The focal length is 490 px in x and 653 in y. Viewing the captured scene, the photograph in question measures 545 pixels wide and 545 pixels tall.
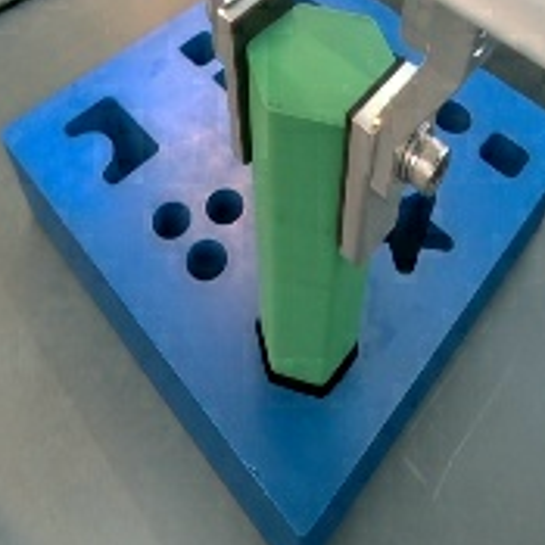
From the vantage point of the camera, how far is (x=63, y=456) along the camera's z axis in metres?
0.232

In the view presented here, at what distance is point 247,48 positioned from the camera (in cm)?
12.8

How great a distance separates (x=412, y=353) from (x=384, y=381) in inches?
0.64

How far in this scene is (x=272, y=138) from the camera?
121mm

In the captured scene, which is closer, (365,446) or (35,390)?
(365,446)

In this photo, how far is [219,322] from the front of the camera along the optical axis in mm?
208

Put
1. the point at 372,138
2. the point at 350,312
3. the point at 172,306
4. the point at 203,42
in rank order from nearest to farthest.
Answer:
1. the point at 372,138
2. the point at 350,312
3. the point at 172,306
4. the point at 203,42

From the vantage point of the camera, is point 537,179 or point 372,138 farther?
point 537,179

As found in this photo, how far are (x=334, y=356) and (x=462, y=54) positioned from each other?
10.4 centimetres

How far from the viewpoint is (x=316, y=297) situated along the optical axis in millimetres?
154

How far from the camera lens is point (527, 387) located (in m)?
0.248

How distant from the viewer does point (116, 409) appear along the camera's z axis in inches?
9.57

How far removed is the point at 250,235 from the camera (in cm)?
23.1

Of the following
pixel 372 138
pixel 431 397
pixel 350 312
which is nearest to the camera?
pixel 372 138

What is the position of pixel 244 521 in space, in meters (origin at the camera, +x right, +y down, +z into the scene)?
(-0.013, 0.084, 0.217)

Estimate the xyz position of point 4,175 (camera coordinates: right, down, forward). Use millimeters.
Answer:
(-176, -48, 322)

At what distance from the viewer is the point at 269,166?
0.127 m

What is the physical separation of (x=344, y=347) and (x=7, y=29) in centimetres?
37.2

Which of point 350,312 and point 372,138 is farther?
point 350,312

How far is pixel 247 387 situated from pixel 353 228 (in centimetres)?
8.5

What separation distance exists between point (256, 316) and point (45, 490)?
117 mm

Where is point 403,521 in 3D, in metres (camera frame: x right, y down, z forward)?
(0.059, 0.085, 0.216)

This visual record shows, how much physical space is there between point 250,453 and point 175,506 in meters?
0.061
